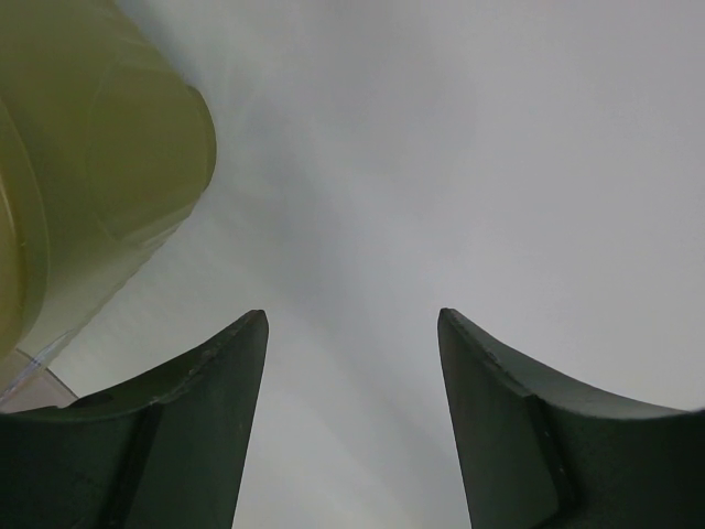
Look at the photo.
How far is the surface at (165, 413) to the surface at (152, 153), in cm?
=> roughly 16.5 cm
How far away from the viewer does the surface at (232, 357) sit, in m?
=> The camera is 0.108 m from the surface at (232, 357).
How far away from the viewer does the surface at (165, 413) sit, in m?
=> I'd say 0.071 m.
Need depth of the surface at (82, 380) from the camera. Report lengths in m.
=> I'd estimate 0.388 m.
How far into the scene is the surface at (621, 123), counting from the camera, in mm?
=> Roughly 224 mm from the viewpoint.
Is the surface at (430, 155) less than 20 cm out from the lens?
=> no
